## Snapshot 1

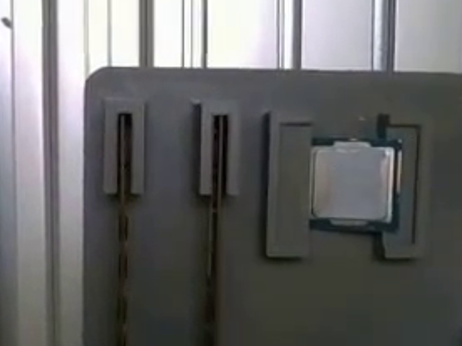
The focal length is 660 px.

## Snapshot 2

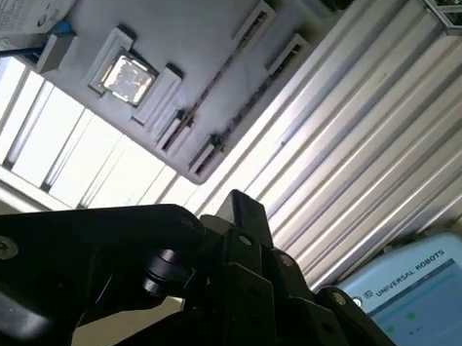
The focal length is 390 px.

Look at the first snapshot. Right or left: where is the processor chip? right
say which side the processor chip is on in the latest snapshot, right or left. left
